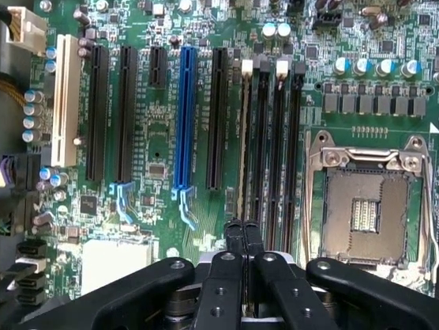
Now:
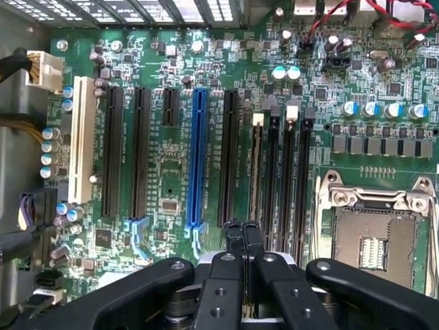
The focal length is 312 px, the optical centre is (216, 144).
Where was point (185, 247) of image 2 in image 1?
[173, 212]
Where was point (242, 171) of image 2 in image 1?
[231, 133]
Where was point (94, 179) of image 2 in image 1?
[78, 141]
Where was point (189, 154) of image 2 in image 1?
[176, 116]
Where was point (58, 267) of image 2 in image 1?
[41, 235]
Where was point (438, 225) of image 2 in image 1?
[431, 186]
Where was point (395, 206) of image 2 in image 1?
[388, 166]
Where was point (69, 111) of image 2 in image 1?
[53, 72]
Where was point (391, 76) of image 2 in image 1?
[383, 33]
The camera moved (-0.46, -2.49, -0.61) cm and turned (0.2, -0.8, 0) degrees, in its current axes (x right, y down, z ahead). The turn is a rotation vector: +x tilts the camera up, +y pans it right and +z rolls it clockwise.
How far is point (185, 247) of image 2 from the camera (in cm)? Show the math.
Same point in image 1: (173, 212)
Lens distortion: small
Corrected for the turn = (173, 212) rotated by (-0.2, 0.8, 0) degrees = (177, 213)
Shift in y = 213 - 247 = -34 px
Pixels from centre = 213 - 144 = 69 px
Depth = (focal length * move down - pixels from centre * move ahead) / shift = (312 * (-2.49) - 69 * (-0.61)) / (-34) = (-776.88 - (-42.09)) / (-34) = -734.79 / (-34) = 21.6 cm
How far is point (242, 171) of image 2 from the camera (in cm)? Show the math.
Same point in image 1: (231, 133)
Lens distortion: small
Corrected for the turn = (231, 133) rotated by (-0.2, 0.8, 0) degrees = (235, 134)
Shift in y = 134 - 171 = -37 px
Pixels from centre = 134 - 144 = -10 px
Depth = (focal length * move down - pixels from centre * move ahead) / shift = (312 * (-2.49) - (-10) * (-0.61)) / (-37) = (-776.88 - 6.1) / (-37) = -782.98 / (-37) = 21.2 cm
